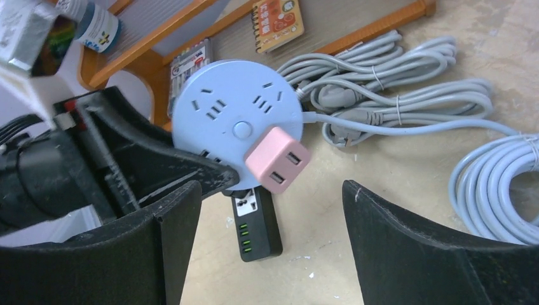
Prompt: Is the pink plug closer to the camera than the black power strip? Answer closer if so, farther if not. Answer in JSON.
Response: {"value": "closer"}

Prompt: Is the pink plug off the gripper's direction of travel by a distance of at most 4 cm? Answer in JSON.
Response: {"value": true}

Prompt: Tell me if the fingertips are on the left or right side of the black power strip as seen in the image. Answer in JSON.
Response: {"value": "right"}

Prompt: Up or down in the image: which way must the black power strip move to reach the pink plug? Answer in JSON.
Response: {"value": "up"}

